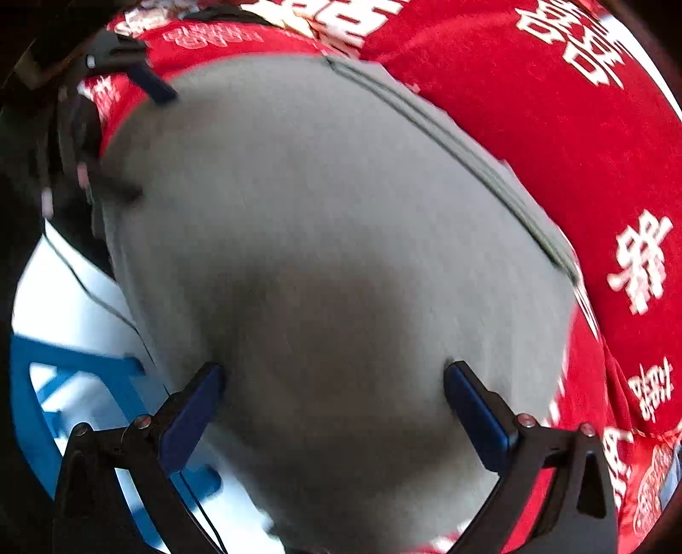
distance from camera to point <253, 370> (centimeters): 11
point <542, 241> distance to camera (centimeters): 19
point <437, 440> distance from viewpoint (centimeters): 10
measured depth of point <491, 301> (centimeters): 14
point <233, 245> depth estimate (centimeters): 12
point <491, 240> depth from viewpoint (centimeters): 16
true distance point <437, 440> to point <542, 241> (centimeters): 21
point <184, 303> depth (centimeters): 11
